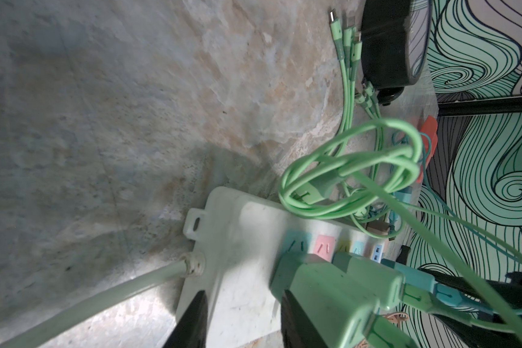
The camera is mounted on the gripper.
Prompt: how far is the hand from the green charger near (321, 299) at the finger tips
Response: 1.5 inches

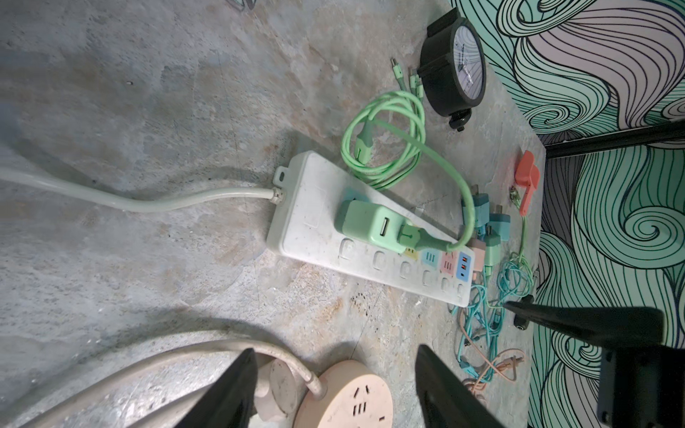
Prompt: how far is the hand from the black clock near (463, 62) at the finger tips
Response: 15.0 inches

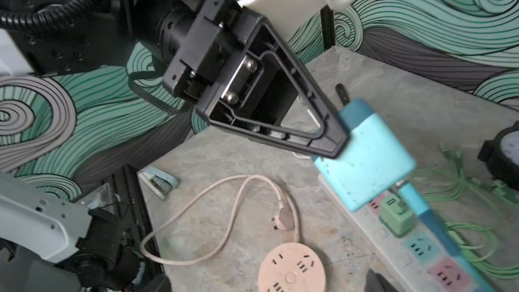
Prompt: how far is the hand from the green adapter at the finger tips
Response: 12.2 inches

